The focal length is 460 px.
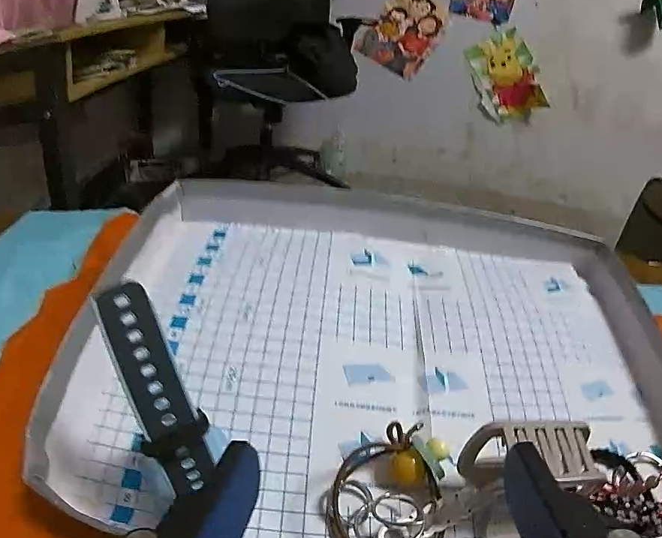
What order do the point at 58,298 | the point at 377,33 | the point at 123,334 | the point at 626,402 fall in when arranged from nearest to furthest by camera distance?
the point at 123,334
the point at 626,402
the point at 58,298
the point at 377,33

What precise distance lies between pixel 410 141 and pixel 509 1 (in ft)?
2.570

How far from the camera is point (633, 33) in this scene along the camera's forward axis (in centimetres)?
156.1

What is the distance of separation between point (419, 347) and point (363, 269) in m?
0.075

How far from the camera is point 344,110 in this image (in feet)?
6.345

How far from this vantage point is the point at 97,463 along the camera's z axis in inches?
7.38

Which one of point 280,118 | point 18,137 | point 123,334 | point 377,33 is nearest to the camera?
point 123,334

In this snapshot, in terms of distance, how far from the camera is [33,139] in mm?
871

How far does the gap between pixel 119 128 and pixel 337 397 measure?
1880 mm

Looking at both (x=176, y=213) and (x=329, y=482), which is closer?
(x=329, y=482)

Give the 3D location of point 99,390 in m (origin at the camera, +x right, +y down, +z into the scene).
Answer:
(-0.122, 0.058, 0.212)

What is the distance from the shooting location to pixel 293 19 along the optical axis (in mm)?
1518

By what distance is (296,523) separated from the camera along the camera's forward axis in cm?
17.5

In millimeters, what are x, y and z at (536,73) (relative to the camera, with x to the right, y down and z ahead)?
(859, -887, 1750)

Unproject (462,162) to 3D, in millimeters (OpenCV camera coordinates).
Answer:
(588, -499, 2018)

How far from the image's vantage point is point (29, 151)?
35.34 inches

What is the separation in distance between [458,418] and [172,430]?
15.0 centimetres

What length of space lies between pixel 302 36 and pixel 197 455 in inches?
56.78

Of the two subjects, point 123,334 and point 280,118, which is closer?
point 123,334

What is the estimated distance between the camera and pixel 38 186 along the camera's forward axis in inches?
38.78

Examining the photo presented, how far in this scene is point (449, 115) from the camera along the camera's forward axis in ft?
6.253

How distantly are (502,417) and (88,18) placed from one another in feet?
5.514

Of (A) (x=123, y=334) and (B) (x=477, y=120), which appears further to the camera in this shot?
(B) (x=477, y=120)
